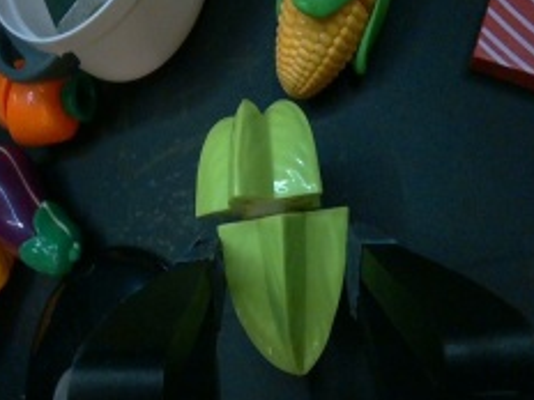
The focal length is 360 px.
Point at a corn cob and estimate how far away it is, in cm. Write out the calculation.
Location: (311, 51)
Edges: (279, 21), (360, 39)
Span in the image = √((360 - 279)² + (39 - 21)²) = 83 px
Actual span ≈ 3.6 cm
Distance from the camera = focal length × actual span / span in the image = 360 × 3.6 / 83 = 15.6 cm
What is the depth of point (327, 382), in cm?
16.0
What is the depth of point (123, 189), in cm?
21.2
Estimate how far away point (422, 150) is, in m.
0.160
